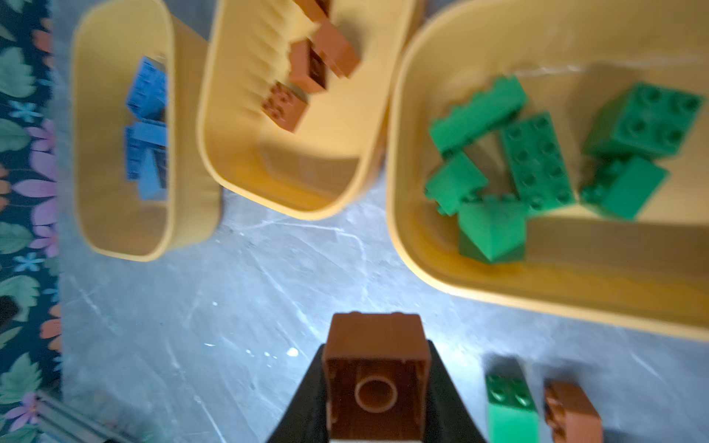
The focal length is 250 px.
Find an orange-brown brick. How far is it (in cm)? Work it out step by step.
Position in the image: (281, 106)
Endpoints: (273, 121), (294, 94)
Size in pixels = √((294 - 273)² + (121 - 94)²) = 34 px
Actual size ≈ 3.1 cm
Depth = focal length × actual size / size in pixels = 250 × 3.1 / 34 = 22.8 cm
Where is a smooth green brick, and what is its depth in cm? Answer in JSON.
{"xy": [643, 123], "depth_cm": 13.7}
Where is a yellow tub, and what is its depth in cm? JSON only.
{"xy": [624, 274], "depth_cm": 17.1}
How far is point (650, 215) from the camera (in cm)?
16.8
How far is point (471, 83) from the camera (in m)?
0.20
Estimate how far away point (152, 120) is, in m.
0.29
